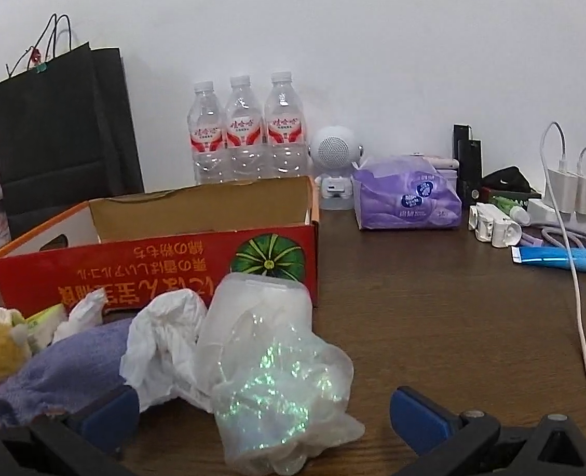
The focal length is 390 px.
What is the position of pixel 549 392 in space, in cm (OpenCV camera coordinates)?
(16.1, 8.7, 18.5)

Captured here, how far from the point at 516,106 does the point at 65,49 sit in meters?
0.836

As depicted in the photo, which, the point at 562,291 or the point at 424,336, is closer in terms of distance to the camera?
the point at 424,336

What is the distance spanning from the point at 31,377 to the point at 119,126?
512 millimetres

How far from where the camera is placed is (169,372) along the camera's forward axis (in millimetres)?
193

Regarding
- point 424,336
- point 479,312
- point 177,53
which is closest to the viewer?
point 424,336

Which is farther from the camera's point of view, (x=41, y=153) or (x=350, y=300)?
(x=41, y=153)

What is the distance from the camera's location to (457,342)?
0.247 meters

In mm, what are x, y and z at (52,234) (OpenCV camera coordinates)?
(-292, -13, 409)

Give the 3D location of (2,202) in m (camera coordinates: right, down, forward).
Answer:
(-0.556, -0.093, 0.593)

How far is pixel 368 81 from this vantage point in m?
0.601

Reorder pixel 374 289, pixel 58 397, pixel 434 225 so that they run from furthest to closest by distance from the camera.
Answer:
1. pixel 434 225
2. pixel 374 289
3. pixel 58 397

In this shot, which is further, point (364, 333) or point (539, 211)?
point (539, 211)

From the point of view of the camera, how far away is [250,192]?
1.633 feet

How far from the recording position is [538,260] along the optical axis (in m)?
0.359

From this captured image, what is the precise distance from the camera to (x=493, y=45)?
0.561 metres

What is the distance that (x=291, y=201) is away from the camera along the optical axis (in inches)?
19.73

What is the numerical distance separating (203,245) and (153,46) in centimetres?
49.0

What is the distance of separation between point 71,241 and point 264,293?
0.344m

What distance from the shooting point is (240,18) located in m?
0.572

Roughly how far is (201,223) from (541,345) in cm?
42.3

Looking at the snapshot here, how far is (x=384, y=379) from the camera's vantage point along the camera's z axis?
0.217 metres

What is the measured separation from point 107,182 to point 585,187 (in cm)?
71.7
